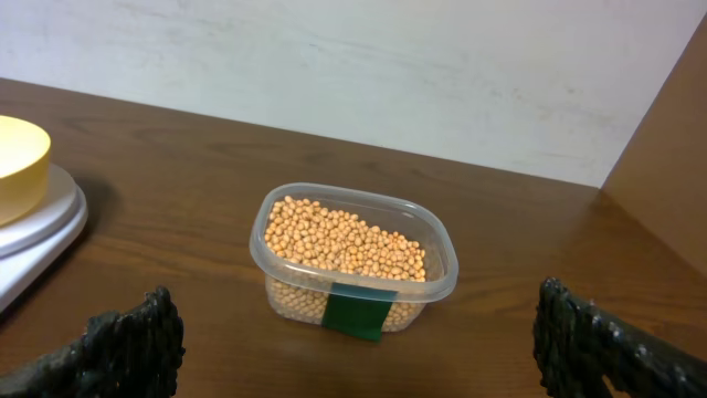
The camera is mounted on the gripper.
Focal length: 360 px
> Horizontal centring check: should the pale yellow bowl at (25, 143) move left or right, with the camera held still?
Right.
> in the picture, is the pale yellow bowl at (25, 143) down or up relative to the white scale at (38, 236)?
Up.
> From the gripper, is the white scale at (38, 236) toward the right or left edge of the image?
Left.
